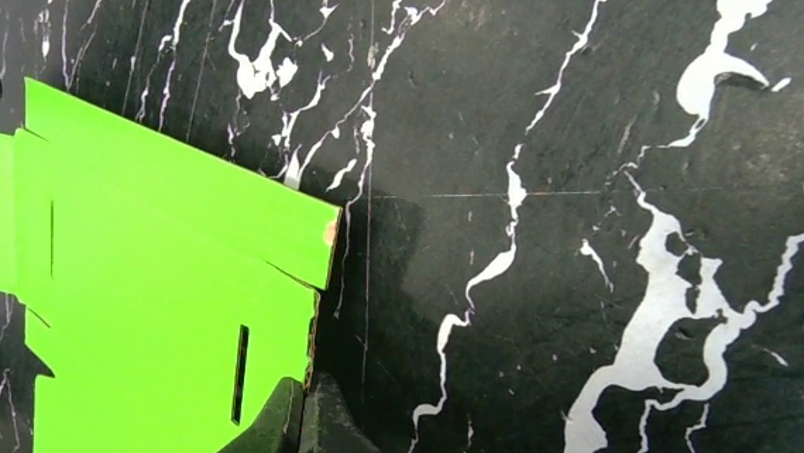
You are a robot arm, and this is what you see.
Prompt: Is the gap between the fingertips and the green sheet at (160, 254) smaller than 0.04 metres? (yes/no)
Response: no

